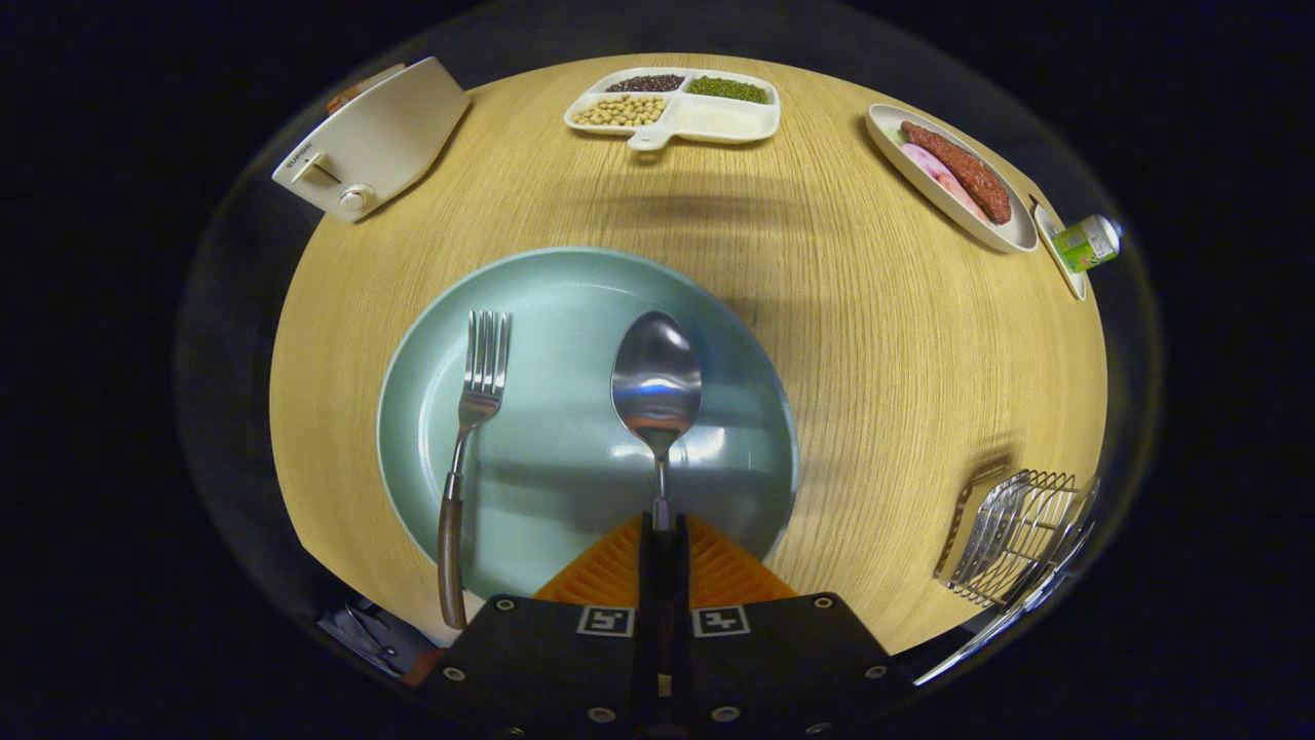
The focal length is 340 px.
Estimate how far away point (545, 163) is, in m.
0.182
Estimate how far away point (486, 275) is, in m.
0.138
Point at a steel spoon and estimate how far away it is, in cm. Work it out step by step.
Location: (654, 368)
Edges: (622, 421), (693, 421)
Span in pixels = 693 - 622 = 71 px
True span ≈ 3.1 cm
Distance from the camera = focal length · true span / span in pixels = 340 · 3.1 / 71 = 14.8 cm
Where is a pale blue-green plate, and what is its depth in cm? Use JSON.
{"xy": [559, 466], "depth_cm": 15.5}
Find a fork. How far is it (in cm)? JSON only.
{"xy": [490, 325], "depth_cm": 15.3}
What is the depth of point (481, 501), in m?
0.154
